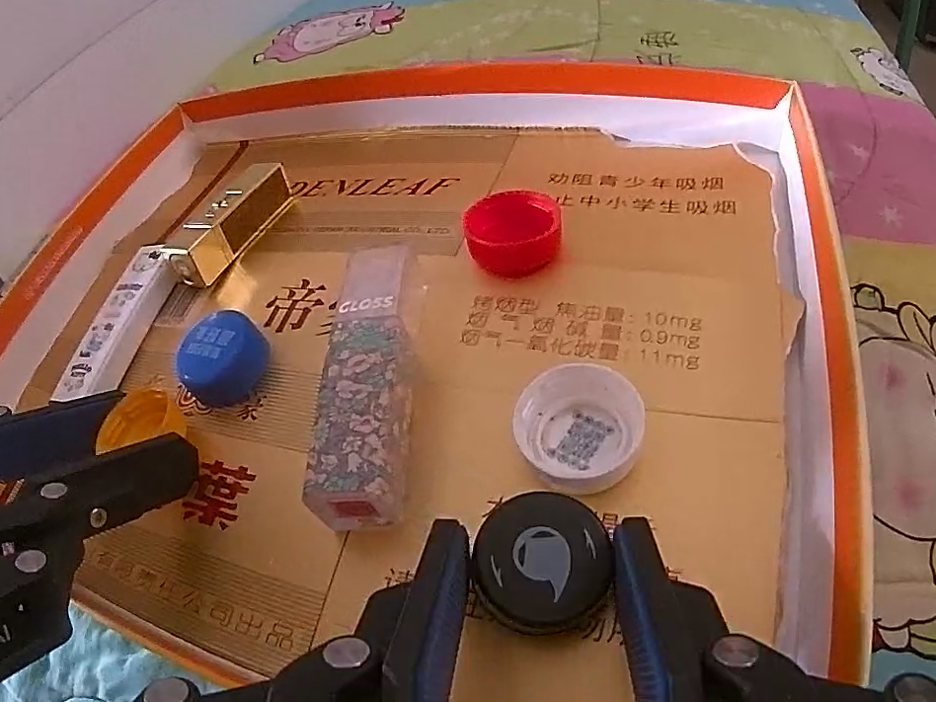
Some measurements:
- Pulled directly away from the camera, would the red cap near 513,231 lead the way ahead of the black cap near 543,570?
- yes
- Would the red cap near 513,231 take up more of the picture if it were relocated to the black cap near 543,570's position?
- yes
